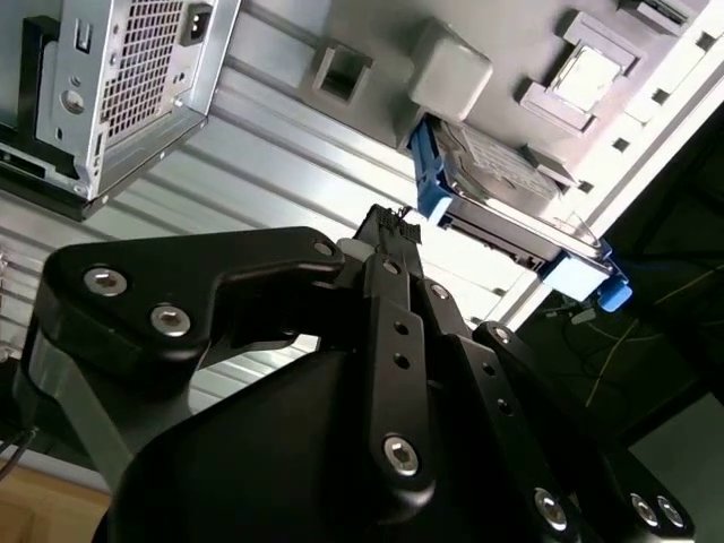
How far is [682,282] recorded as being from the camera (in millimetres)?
1337

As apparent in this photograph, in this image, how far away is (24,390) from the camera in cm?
8.1

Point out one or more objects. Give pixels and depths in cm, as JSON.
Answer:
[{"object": "disk", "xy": [505, 181], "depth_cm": 24.7}, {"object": "grey fixture plate", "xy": [509, 67], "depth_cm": 31.1}]

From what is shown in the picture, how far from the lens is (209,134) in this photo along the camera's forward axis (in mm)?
357

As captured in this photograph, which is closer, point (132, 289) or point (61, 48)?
point (132, 289)

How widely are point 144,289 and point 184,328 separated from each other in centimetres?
1.1

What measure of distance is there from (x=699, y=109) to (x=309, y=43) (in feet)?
0.948

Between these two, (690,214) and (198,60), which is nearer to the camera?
(198,60)

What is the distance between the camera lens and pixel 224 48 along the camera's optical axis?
1.021ft

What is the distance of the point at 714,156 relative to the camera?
111.4cm

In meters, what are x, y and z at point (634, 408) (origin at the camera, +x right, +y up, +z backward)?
(1.010, -0.515, -1.634)

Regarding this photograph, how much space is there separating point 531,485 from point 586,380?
171.7cm

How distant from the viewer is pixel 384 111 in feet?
1.099

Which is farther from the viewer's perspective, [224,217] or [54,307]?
[224,217]

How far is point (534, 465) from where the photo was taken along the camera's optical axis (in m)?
0.073

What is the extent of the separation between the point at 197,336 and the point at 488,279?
37.6cm

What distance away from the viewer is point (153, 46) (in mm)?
237

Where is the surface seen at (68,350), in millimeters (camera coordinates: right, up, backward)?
(-46, -13, -70)
